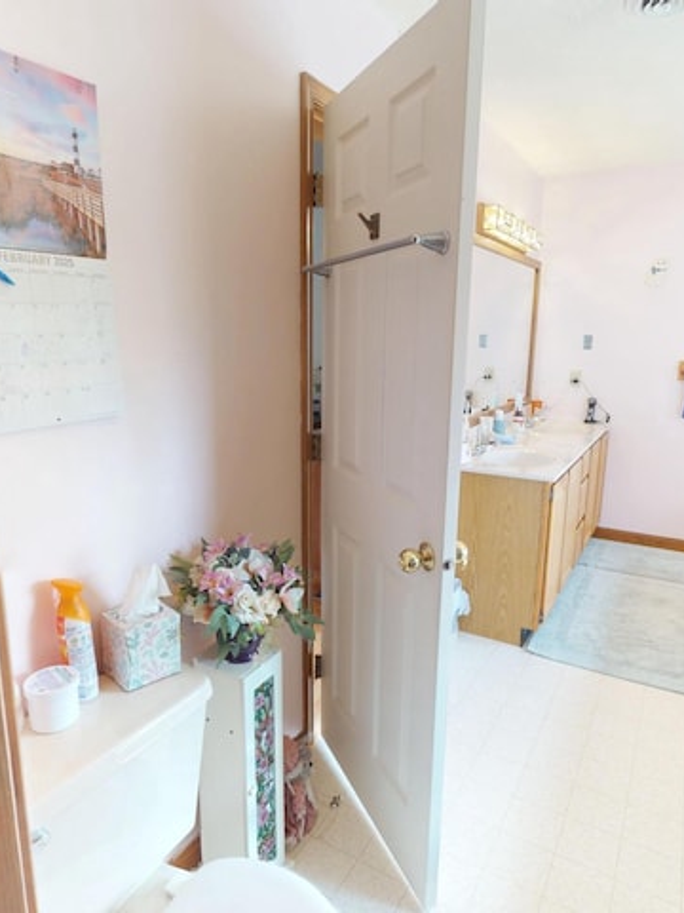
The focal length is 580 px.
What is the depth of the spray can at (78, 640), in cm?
109.9
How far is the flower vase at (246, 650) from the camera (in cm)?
135.3
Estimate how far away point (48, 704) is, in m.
1.03
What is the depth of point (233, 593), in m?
1.31
